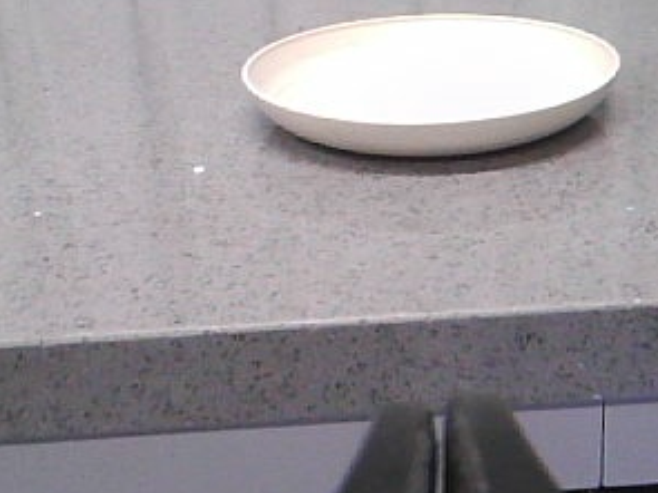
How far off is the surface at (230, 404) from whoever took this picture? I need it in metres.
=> About 0.402 m.
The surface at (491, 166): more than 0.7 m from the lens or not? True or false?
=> False.
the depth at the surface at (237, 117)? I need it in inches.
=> About 23.5 in.
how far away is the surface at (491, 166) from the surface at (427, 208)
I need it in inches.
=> About 2.1 in.
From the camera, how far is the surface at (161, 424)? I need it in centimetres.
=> About 40.6 cm.
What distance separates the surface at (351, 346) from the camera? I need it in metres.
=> About 0.390 m.
